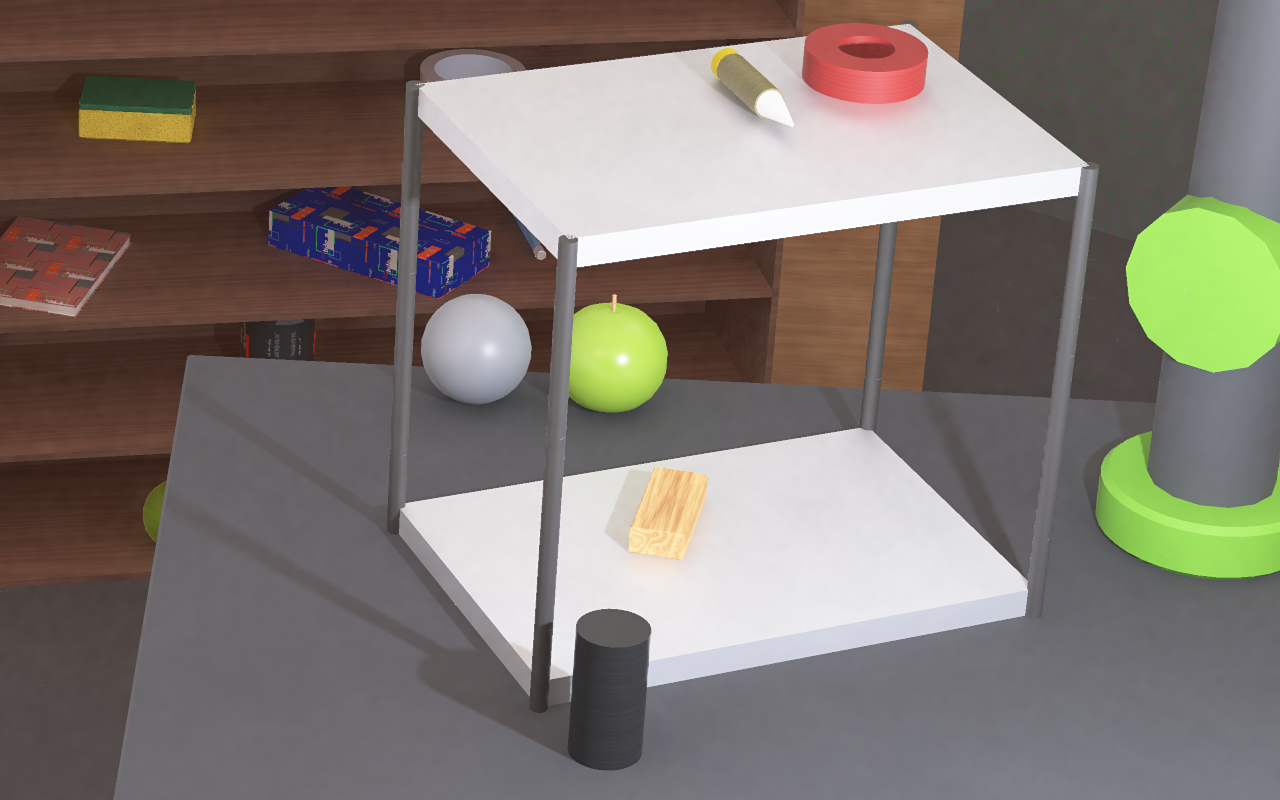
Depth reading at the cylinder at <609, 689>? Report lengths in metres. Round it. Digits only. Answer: 2.2
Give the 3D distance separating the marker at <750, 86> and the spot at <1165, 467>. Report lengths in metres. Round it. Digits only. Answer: 0.4
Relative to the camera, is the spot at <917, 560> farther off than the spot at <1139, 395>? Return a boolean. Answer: False
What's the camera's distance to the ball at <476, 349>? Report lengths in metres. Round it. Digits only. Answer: 2.5
